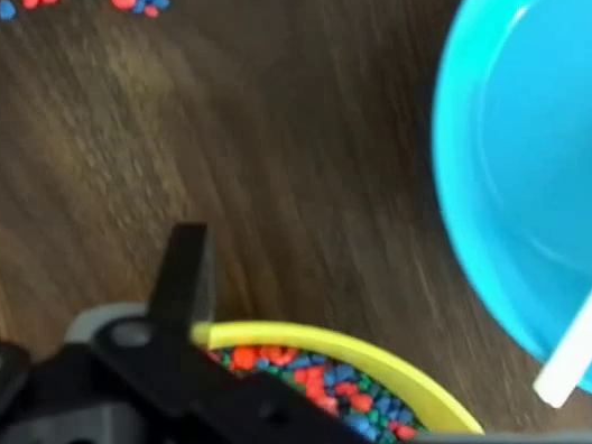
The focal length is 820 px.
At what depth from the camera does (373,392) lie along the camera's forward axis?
27.8 cm

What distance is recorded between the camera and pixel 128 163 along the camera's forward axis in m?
0.299

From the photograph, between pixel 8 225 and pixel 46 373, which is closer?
pixel 46 373

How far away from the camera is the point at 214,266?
12.14 inches

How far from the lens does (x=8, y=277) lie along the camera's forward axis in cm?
30.4

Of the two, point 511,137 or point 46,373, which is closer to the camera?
point 46,373

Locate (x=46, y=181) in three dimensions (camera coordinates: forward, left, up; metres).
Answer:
(0.299, 0.091, 0.015)

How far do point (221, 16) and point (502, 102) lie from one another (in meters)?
0.107

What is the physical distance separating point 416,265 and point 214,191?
0.266 ft

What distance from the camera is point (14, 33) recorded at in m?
0.288

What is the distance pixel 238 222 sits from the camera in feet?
1.004

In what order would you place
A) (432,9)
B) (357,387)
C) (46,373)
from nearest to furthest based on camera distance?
(46,373) < (357,387) < (432,9)

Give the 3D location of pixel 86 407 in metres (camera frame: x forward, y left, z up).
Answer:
(0.112, 0.028, -0.025)

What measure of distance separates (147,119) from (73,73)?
1.22 inches

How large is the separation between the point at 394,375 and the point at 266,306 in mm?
69

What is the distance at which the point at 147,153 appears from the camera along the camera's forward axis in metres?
0.299

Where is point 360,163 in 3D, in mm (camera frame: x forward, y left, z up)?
(305, -24, 22)

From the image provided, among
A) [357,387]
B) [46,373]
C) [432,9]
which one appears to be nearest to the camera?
[46,373]

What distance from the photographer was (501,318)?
0.815ft

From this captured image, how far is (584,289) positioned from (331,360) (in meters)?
0.098

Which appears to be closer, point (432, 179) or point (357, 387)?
point (357, 387)

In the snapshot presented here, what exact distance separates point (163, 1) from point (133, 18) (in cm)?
1.2

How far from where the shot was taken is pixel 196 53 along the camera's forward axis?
294mm
